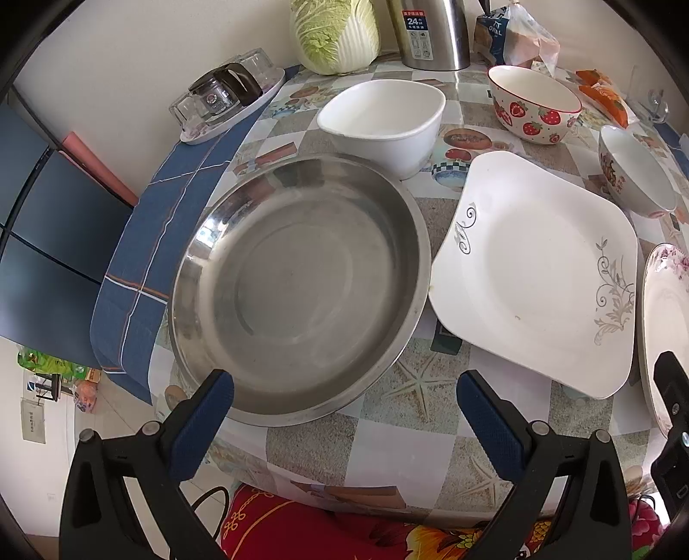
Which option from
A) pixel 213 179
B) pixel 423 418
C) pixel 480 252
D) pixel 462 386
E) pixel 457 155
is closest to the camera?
pixel 462 386

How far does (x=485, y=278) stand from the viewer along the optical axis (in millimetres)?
159

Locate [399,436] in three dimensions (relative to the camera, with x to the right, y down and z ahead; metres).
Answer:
(0.034, 0.086, 0.144)

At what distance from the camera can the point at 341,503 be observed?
0.144 meters

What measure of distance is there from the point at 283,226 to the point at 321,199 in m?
0.044

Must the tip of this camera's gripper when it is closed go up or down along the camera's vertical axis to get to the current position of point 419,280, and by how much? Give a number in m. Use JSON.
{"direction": "up", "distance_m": 0.044}

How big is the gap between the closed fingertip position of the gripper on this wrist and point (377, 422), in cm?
5.4

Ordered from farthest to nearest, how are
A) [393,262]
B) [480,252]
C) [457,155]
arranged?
[457,155], [393,262], [480,252]

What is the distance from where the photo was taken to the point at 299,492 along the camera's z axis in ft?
0.510

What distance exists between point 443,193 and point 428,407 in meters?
0.168

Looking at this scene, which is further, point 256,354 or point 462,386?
point 256,354

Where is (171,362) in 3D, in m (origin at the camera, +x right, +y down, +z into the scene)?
(-0.171, 0.067, 0.217)

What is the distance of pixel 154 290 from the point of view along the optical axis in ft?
0.875

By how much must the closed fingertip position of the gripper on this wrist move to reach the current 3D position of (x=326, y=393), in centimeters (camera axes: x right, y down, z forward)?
(-1.0, 2.5, 2.4)

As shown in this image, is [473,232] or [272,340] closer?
[473,232]

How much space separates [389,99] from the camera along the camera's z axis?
21.7cm

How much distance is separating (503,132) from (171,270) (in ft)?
1.359

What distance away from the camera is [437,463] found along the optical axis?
0.428 feet

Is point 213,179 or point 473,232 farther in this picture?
point 213,179

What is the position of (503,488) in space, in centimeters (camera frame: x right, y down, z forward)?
(10.0, 12.1, 11.0)

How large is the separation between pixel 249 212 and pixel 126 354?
0.242 m

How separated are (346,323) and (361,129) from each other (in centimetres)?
21.1

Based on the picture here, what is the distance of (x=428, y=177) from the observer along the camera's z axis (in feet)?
0.696

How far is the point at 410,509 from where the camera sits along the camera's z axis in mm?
126

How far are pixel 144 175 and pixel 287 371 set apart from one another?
130.9 centimetres

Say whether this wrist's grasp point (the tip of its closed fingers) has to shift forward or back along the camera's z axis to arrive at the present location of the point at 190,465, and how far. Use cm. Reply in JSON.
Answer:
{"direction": "back", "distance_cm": 7.1}

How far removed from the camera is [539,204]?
163mm
